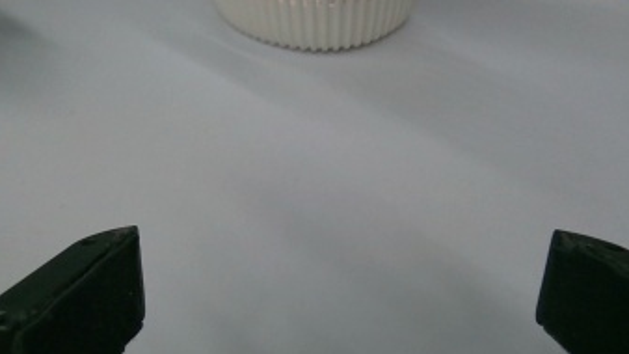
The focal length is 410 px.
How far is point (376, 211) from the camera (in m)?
0.181
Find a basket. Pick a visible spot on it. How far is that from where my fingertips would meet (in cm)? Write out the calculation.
Where the fingertips would meet: at (331, 232), depth ≈ 11.2 cm
Basket: at (315, 13), depth ≈ 23.9 cm
Ahead = object depth - fingertip depth = 23.9 - 11.2 = 12.7 cm
Right of the fingertips ≈ 0.1 cm
Down from the fingertips ≈ -12.2 cm
Total distance = sqrt(ahead^2 + right^2 + down^2) = sqrt(12.7^2 + 0.1^2 + (-12.2)^2) = 17.6 cm
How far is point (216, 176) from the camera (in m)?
0.199
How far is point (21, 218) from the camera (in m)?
0.190
